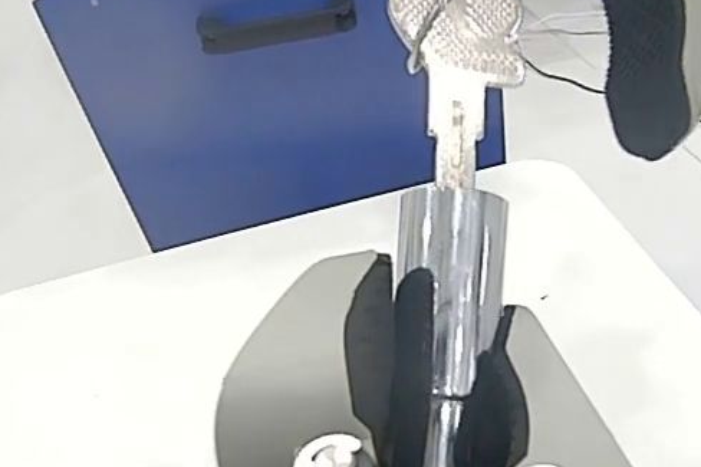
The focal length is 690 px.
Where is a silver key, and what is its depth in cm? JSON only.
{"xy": [453, 0], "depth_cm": 13.2}
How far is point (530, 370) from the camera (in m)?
0.109
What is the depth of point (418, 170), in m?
0.736
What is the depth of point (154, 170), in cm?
69.1
